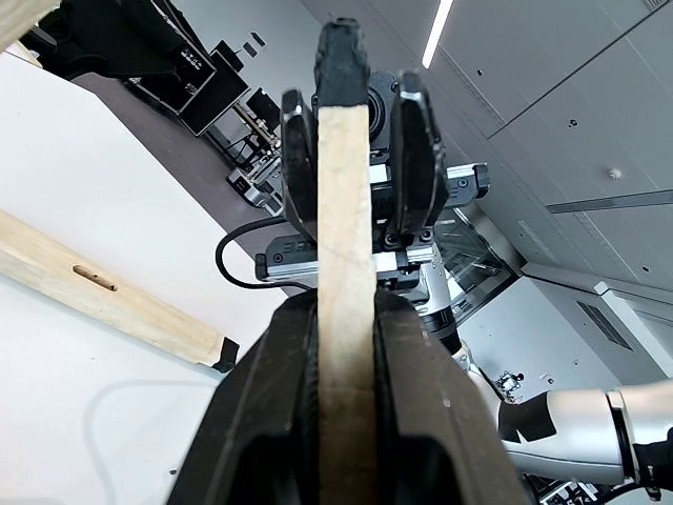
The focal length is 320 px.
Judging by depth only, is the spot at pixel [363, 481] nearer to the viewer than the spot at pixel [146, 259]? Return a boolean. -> True
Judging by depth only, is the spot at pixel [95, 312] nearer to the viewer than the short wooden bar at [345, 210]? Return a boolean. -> False
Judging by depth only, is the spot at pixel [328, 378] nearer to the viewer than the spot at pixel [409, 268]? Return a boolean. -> True
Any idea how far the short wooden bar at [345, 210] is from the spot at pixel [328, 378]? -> Roughly 37 mm.
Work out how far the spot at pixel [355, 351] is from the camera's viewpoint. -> Roughly 69 mm.
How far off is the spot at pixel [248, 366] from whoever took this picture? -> Roughly 61 mm.
